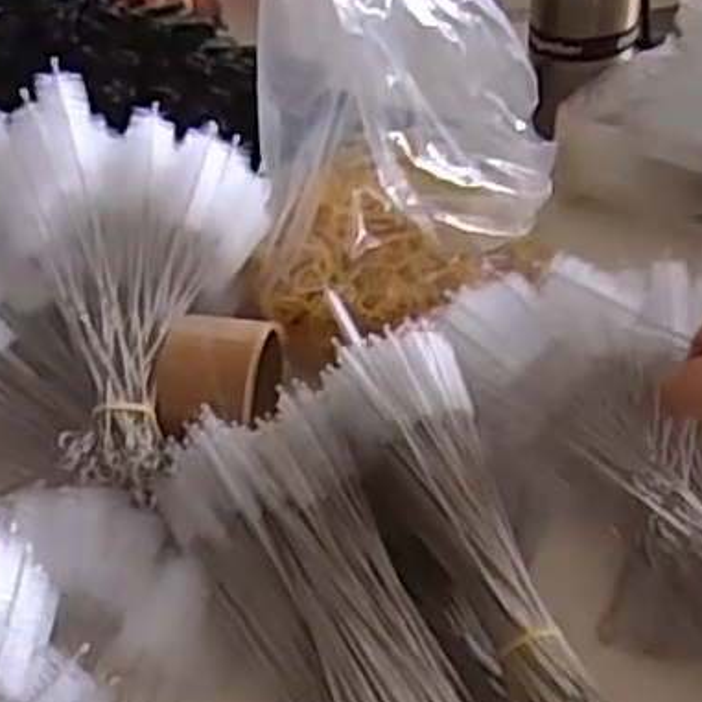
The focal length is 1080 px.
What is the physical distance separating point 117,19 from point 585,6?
315 mm

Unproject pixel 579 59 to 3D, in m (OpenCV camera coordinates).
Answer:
(0.161, -0.204, 0.769)

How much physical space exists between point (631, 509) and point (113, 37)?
41.5 cm

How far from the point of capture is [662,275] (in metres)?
0.561

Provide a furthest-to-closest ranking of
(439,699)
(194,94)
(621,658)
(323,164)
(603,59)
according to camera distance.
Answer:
(603,59) > (194,94) > (323,164) > (621,658) > (439,699)

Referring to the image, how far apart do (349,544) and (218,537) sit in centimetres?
6.3

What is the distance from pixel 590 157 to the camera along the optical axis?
2.439 ft

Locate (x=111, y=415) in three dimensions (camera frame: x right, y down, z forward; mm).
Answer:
(-116, 32, 528)

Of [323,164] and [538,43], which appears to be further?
[538,43]

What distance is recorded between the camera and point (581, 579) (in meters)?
0.520

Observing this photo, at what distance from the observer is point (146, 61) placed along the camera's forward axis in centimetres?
67.9

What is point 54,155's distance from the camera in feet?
1.828

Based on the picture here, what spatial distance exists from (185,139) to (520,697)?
0.340 meters

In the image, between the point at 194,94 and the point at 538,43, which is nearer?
the point at 194,94

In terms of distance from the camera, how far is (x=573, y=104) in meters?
0.769

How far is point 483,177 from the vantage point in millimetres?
571

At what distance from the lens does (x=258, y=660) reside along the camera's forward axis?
0.476m

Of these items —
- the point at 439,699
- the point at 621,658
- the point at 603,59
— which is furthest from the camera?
the point at 603,59

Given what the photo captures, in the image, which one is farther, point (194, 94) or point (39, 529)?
point (194, 94)

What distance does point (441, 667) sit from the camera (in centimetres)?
45.1

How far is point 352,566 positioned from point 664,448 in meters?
0.173

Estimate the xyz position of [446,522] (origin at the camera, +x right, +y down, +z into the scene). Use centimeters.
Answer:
(4.2, 7.6, 47.7)

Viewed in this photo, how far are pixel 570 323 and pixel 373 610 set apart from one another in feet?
0.621
